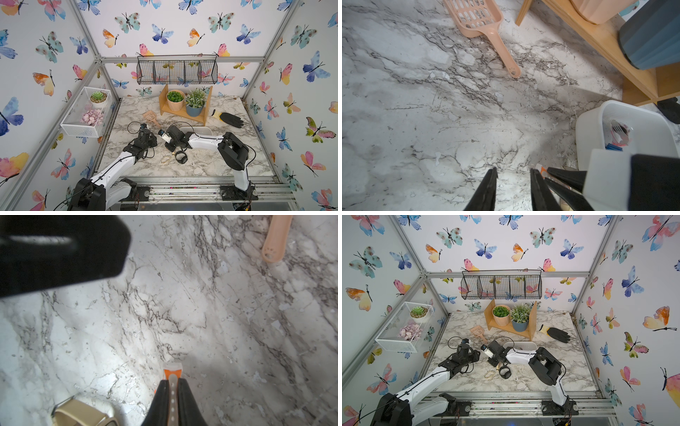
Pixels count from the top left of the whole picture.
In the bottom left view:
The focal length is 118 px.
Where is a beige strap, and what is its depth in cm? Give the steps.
Position in the image: (82, 414)
Opposite edges: (54, 412), (100, 412)
Apparent span = 100 - 54 = 46 px
Physical span: about 4.4 cm
Depth = focal length * physical span / apparent span = 118 * 4.4 / 46 = 11.3 cm
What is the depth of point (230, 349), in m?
0.133
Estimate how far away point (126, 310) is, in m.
0.144
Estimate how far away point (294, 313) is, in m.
0.137
